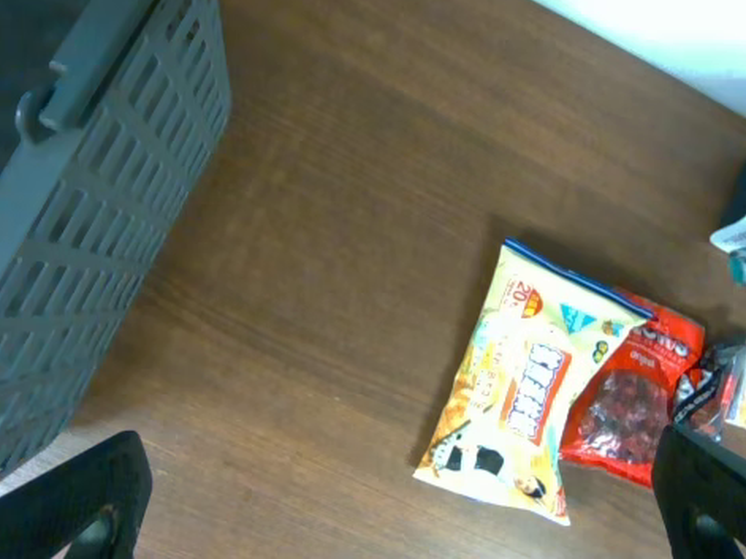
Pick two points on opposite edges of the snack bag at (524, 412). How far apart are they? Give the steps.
True span ≈ 20.5 cm
Edges: (489, 503), (577, 275)
Span in pixels = √((577 − 489)² + (503 − 275)²) = 244 px
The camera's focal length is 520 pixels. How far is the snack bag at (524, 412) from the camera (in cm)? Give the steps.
Depth = focal length × true span / span in pixels = 520 × 20.5 / 244 = 43.7 cm
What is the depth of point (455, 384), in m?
0.45
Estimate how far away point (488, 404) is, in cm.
43.5
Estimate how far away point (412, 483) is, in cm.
45.0
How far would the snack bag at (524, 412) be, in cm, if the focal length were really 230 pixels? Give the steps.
Depth = focal length × true span / span in pixels = 230 × 20.5 / 244 = 19.3 cm
